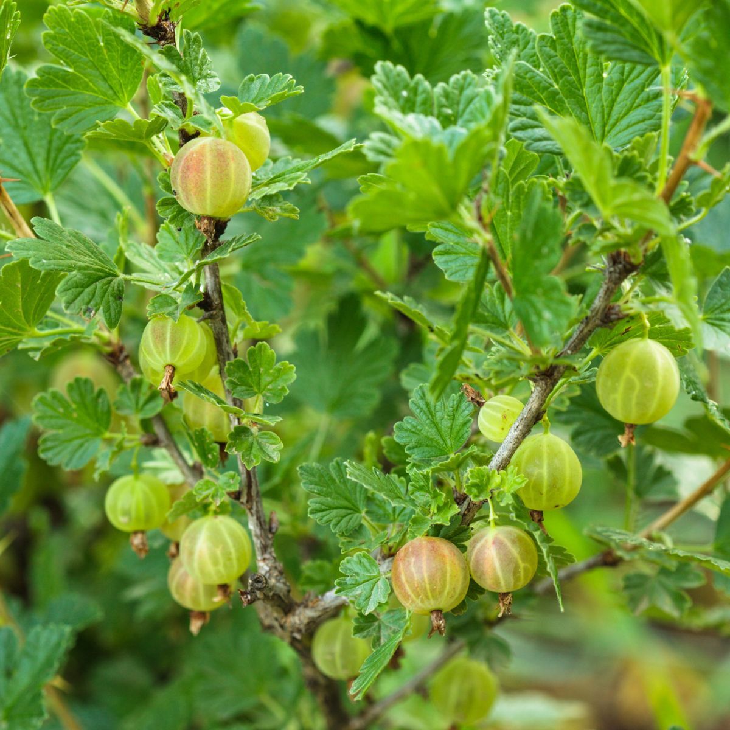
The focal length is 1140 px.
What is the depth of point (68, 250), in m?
0.25
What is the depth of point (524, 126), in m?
0.26
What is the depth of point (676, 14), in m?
0.21
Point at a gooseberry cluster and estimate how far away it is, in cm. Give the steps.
Location: (221, 166)
Opposite edges: (185, 208), (262, 117)
Span in the image = √((262 − 185)² + (208 − 117)²) = 119 px
True span ≈ 2.5 cm
Depth = focal length × true span ÷ span in the image = 1140 × 2.5 ÷ 119 = 23.9 cm
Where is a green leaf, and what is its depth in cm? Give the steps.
Location: (573, 83)
Opposite edges: (490, 39), (657, 128)
Span in the image = √((657 − 490)² + (128 − 39)²) = 189 px
True span ≈ 4.3 cm
Depth = focal length × true span ÷ span in the image = 1140 × 4.3 ÷ 189 = 25.9 cm
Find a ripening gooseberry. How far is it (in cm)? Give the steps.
Location: (638, 381)
Opposite edges: (616, 418), (660, 343)
Span in the image = √((660 − 616)² + (418 − 343)²) = 87 px
True span ≈ 1.8 cm
Depth = focal length × true span ÷ span in the image = 1140 × 1.8 ÷ 87 = 23.6 cm
